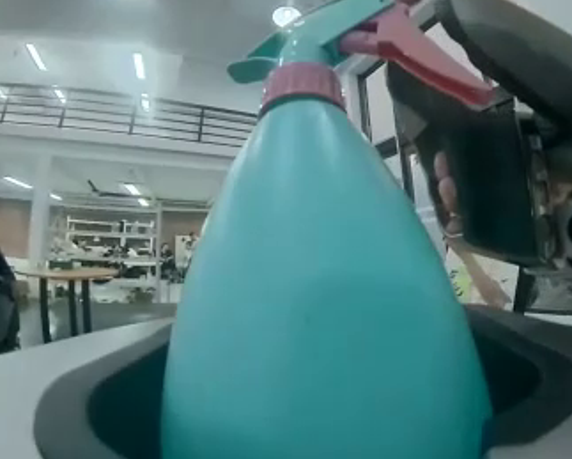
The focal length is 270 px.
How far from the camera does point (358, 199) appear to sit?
5.4 centimetres

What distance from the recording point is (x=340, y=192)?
0.055m

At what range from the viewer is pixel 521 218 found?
0.081 m

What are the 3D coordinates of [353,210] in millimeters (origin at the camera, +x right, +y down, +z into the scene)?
(14, -4, 53)

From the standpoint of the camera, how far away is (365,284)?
4.8 centimetres

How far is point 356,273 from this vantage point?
48 millimetres

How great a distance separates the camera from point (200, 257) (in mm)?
61

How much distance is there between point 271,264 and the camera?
2.06 inches

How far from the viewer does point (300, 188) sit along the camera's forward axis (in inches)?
2.23

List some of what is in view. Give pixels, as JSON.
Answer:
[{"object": "pink collar", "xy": [301, 85]}, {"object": "bottle", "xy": [321, 357]}]
